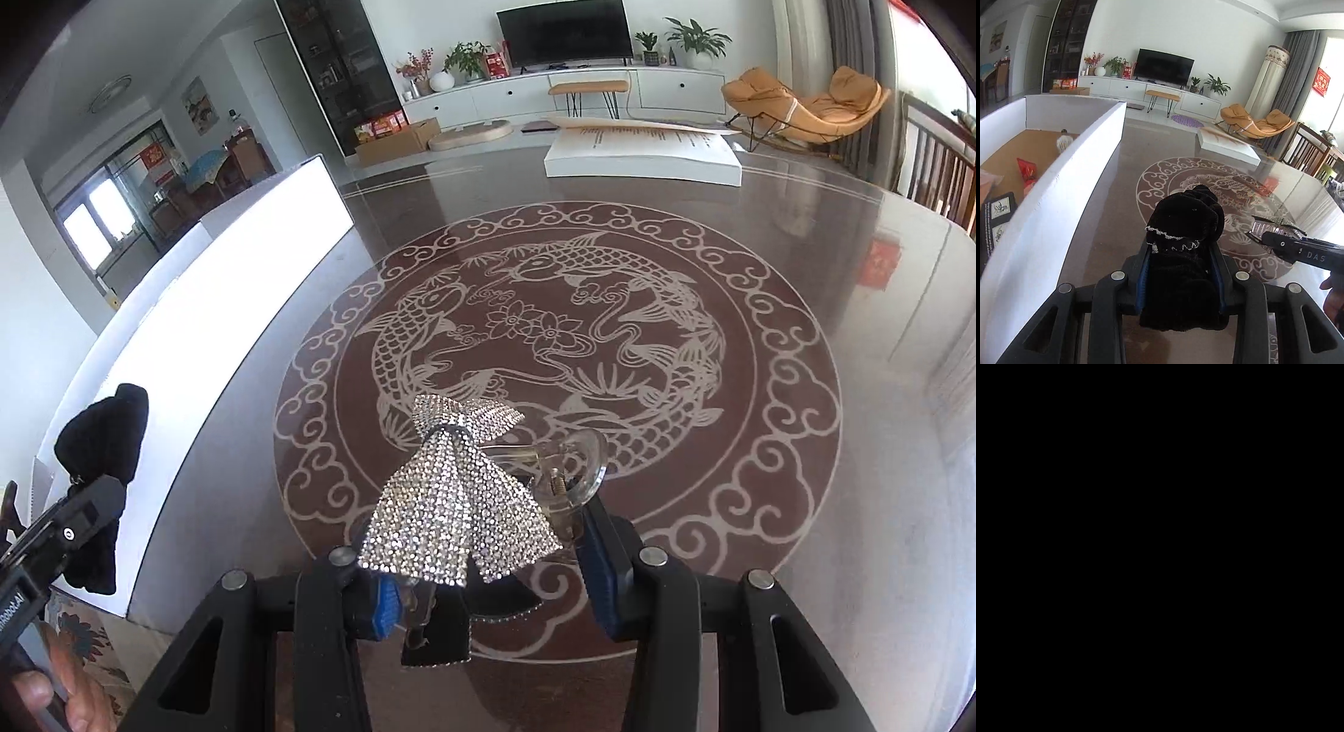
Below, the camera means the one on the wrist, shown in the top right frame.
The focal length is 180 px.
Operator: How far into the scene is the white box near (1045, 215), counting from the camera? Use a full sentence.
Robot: From where the picture was taken, the white box near (1045, 215) is about 122 mm away.
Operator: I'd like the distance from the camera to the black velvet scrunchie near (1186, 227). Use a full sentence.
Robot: The depth of the black velvet scrunchie near (1186, 227) is 100 mm.
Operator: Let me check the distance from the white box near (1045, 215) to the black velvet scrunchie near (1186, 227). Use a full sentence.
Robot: The white box near (1045, 215) and the black velvet scrunchie near (1186, 227) are 112 mm apart.
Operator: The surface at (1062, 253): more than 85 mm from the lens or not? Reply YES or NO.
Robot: YES
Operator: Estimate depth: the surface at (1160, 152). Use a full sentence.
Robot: The range from the camera to the surface at (1160, 152) is 427 mm.
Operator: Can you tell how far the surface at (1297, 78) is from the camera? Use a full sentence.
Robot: The picture puts the surface at (1297, 78) at a depth of 1715 mm.
